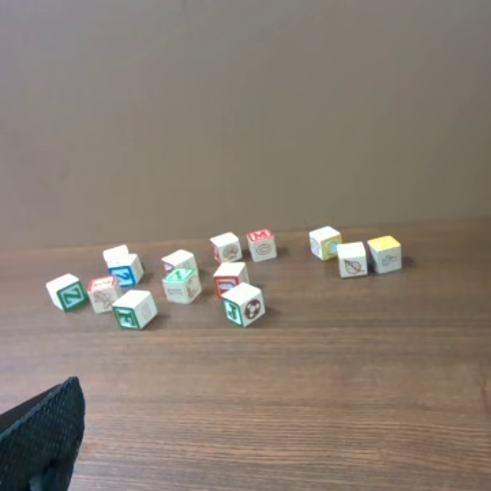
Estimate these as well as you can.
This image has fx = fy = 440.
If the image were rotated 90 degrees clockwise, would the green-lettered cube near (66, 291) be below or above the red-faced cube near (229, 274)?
above
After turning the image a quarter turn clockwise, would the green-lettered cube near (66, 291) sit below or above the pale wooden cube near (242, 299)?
above
